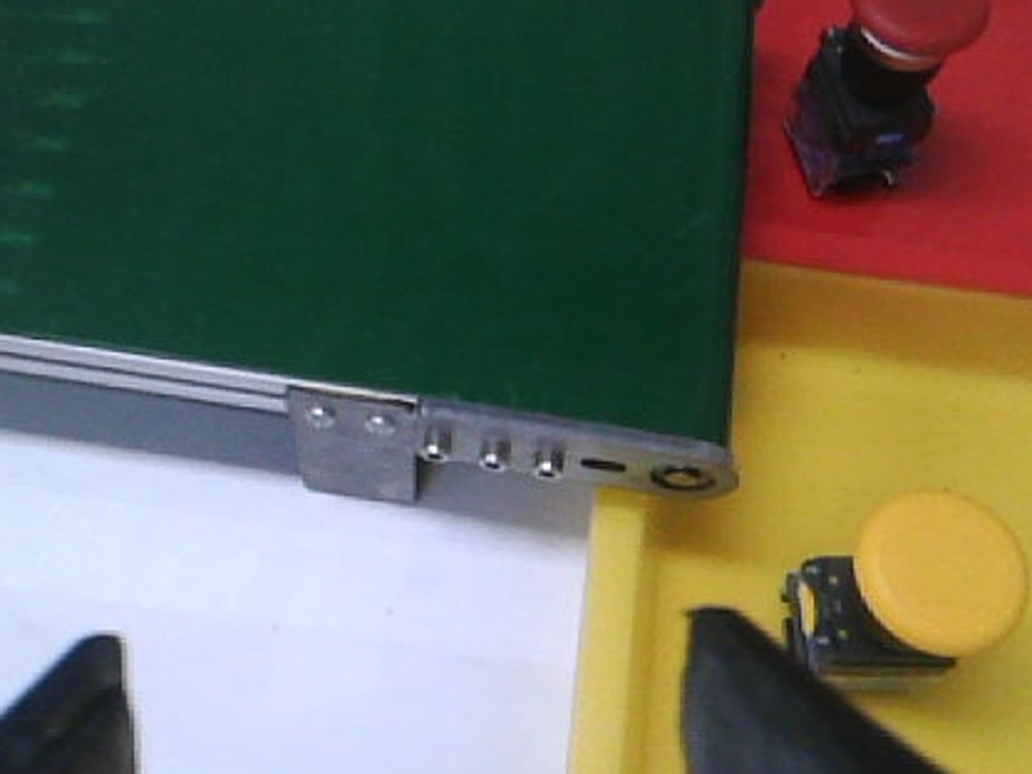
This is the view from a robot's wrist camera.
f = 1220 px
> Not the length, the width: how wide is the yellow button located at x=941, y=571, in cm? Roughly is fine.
Around 4 cm, I'd say.
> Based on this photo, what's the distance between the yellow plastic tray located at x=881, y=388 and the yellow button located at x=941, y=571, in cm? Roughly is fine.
They're about 11 cm apart.
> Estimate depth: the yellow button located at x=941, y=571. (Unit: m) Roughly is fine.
It's roughly 0.28 m from the lens.
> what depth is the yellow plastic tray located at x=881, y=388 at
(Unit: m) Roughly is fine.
It's about 0.38 m away.
